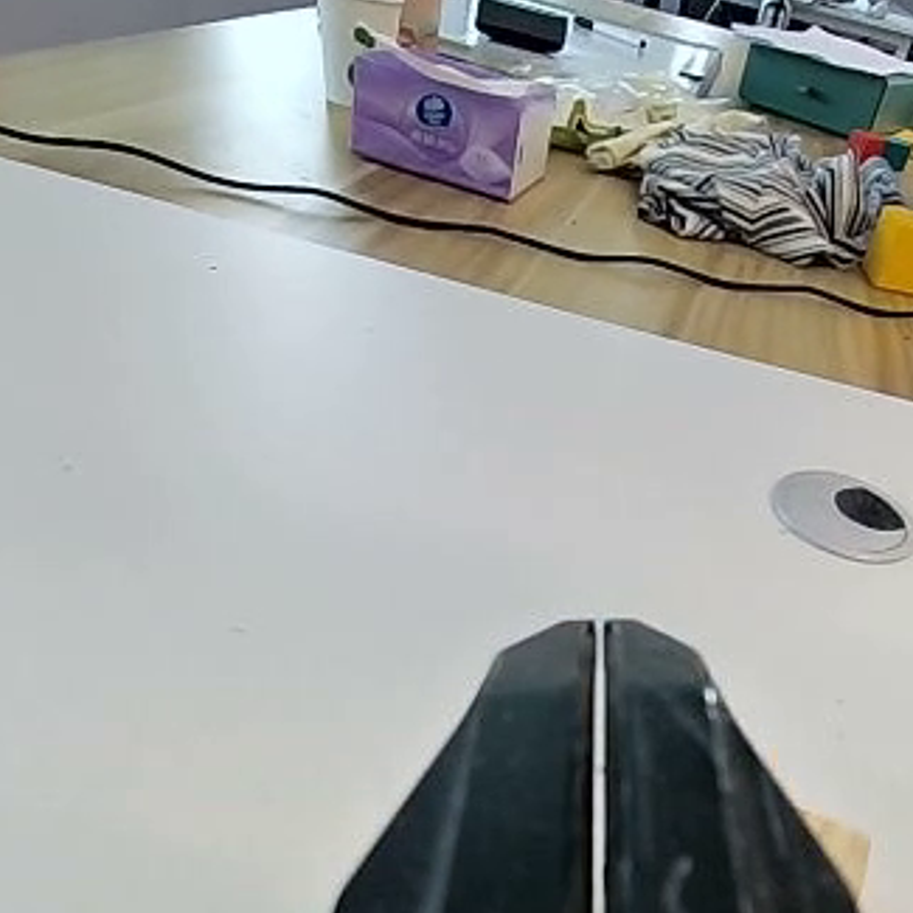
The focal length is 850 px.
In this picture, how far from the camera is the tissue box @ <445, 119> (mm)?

Approximately 592 mm

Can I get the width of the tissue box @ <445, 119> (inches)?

Approximately 3.1 in

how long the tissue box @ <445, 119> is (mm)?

Approximately 141 mm

